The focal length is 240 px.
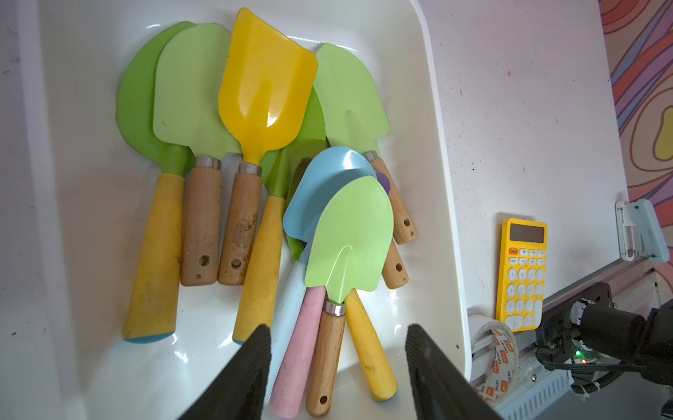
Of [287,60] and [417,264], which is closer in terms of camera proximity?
[287,60]

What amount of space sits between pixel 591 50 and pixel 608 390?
0.561 metres

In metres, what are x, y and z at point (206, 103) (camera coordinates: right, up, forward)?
(-0.100, 0.074, 0.179)

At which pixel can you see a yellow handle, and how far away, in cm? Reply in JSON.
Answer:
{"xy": [367, 349], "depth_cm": 20.7}

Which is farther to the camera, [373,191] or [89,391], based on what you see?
[373,191]

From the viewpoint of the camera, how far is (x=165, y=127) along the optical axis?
169 millimetres

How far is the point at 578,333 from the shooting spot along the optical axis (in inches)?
13.39

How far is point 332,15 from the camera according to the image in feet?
0.689

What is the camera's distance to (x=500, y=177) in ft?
1.060

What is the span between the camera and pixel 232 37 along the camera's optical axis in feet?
0.567

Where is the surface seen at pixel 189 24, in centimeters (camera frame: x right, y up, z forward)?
(-11.2, 12.9, 17.7)

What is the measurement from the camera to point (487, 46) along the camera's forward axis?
1.076 ft

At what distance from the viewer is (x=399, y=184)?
240 millimetres

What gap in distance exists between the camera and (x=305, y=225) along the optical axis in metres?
0.194

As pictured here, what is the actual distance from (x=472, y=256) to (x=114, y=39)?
390 mm

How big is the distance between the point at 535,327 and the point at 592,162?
1.017 ft

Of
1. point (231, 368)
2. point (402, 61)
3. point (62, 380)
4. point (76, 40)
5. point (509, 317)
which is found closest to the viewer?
point (231, 368)

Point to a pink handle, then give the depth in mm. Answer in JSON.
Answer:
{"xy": [298, 349], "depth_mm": 190}

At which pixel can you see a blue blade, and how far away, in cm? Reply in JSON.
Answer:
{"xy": [328, 170], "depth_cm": 19.2}

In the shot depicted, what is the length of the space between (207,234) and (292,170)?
3.16 inches
